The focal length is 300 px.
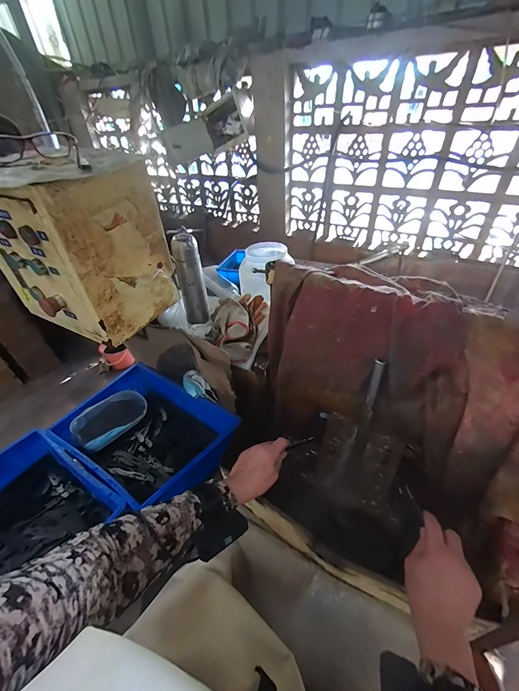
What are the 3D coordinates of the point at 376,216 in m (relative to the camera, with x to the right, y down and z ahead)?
(0.881, -0.973, 2.287)

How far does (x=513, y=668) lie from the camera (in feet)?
3.103

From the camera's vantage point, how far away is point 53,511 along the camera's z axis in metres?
0.708

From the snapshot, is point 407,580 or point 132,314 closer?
point 407,580

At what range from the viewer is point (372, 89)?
6.252 feet

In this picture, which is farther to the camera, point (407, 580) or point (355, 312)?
point (355, 312)

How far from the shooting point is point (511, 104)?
1617 millimetres

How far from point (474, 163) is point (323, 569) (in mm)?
2297

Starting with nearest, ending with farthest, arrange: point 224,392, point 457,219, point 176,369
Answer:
1. point 224,392
2. point 176,369
3. point 457,219

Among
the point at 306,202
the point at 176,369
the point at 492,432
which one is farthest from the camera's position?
the point at 306,202

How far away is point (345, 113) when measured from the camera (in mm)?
2049

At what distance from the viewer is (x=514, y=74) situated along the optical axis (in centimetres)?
154.2

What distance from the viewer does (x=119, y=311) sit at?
1.863 feet

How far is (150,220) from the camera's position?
56.8cm

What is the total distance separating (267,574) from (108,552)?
1.245ft

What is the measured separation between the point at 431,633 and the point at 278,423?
0.466 meters

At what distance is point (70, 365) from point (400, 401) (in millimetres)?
2147

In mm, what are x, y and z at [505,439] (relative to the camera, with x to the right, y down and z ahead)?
(387, 148, 476)

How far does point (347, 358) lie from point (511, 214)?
2.027 metres

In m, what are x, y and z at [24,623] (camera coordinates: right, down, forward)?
(-0.175, 0.208, 0.226)

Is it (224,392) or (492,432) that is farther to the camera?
(224,392)

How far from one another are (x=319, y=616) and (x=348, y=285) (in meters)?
0.580

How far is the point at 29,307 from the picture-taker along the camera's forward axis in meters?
0.666
